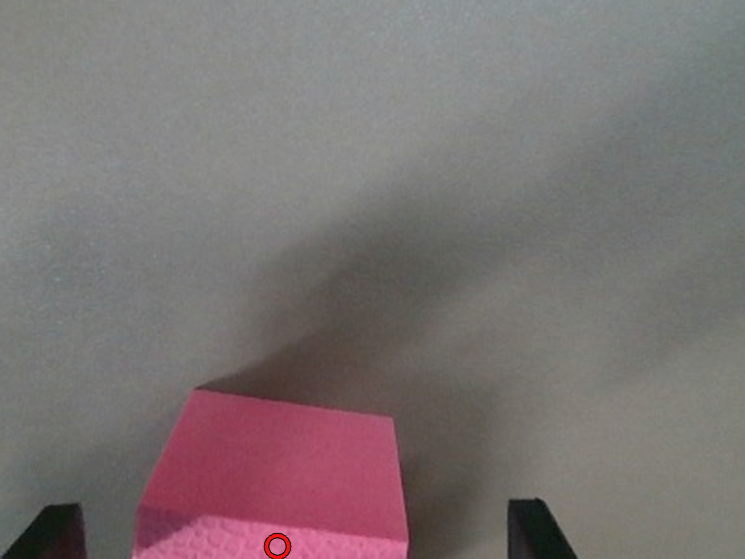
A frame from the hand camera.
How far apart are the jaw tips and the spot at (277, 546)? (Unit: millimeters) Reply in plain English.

17mm in a straight line.

